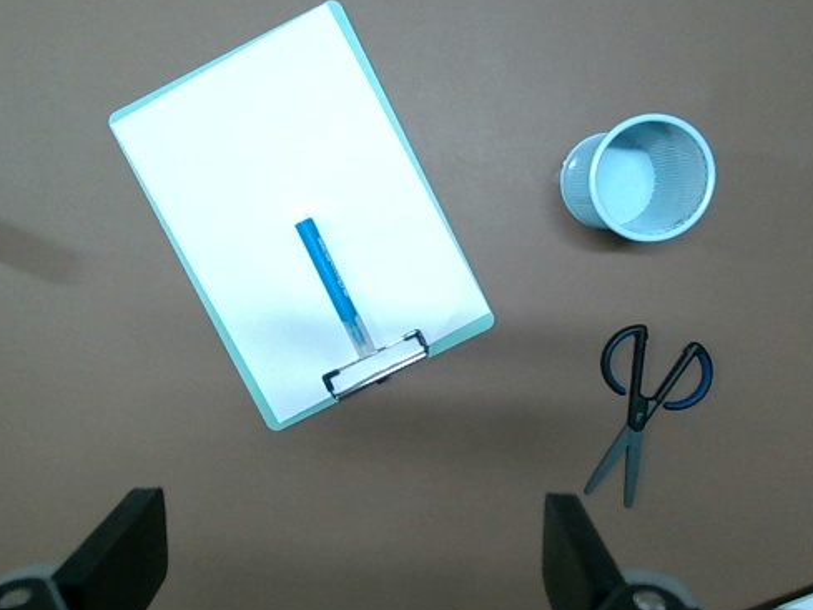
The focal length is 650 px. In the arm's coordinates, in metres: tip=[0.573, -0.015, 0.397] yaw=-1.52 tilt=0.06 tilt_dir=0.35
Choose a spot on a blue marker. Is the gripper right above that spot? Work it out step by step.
Blue marker: pixel (331, 278)
Spot straight below the gripper: (394, 316)
Error right in the picture ≈ -0.051 m
Error up in the picture ≈ 0.035 m
Picture right, in the arm's axes = (cos(yaw), sin(yaw)) = (cos(-1.52), sin(-1.52)) = (0.051, -0.999)
Picture up, in the arm's axes = (-sin(yaw), cos(yaw)) = (0.999, 0.051)
Move = error right × picture right + error up × picture up = -0.051 × (0.051, -0.999) + 0.035 × (0.999, 0.051) = (0.032, 0.053) m
Target = tip + move = (0.573, -0.015) + (0.032, 0.053) = (0.605, 0.038) m
Distance to move = √(0.032² + 0.053²) = 0.062 m
Lined up (within 0.02 m)? 0.062 ≥ 0.02, so no
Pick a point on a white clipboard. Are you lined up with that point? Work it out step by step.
White clipboard: pixel (250, 157)
Spot straight below the gripper: (394, 316)
Error right in the picture ≈ -0.121 m
Error up in the picture ≈ 0.138 m
Picture right, in the arm's axes = (cos(yaw), sin(yaw)) = (cos(-1.52), sin(-1.52)) = (0.051, -0.999)
Picture up, in the arm's axes = (-sin(yaw), cos(yaw)) = (0.999, 0.051)
Move = error right × picture right + error up × picture up = -0.121 × (0.051, -0.999) + 0.138 × (0.999, 0.051) = (0.132, 0.128) m
Target = tip + move = (0.573, -0.015) + (0.132, 0.128) = (0.705, 0.113) m
Distance to move = √(0.132² + 0.128²) = 0.184 m
Lined up (within 0.02 m)? 0.184 ≥ 0.02, so no
